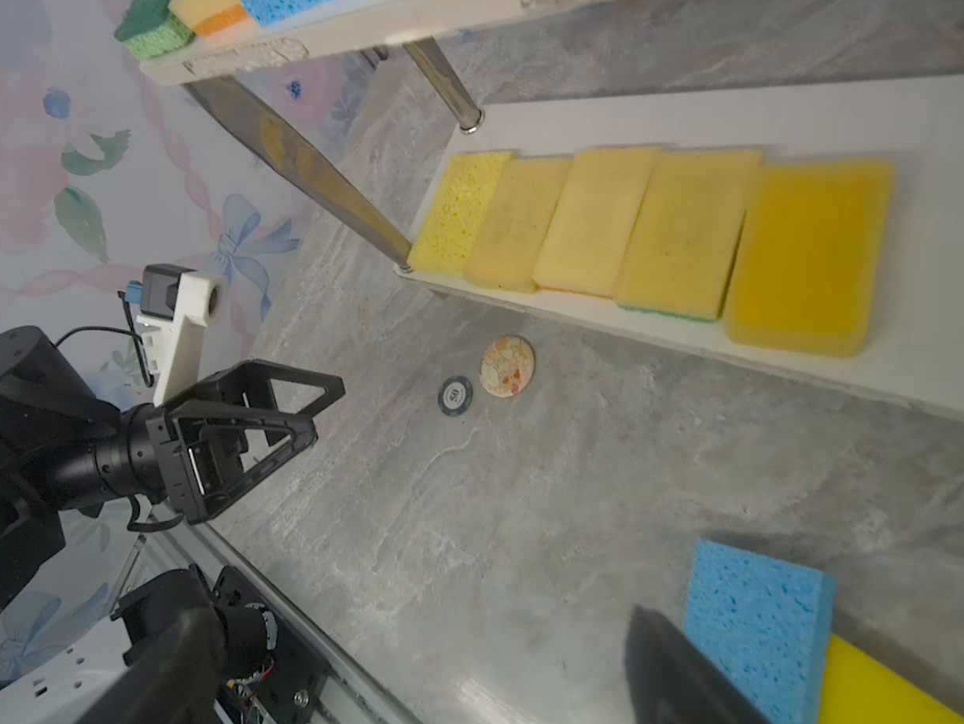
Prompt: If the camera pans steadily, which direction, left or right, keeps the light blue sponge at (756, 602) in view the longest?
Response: Right.

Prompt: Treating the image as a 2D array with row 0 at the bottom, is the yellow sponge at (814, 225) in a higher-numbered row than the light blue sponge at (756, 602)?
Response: Yes.

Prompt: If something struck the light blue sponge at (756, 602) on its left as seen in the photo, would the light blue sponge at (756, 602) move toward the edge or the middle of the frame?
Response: The edge.

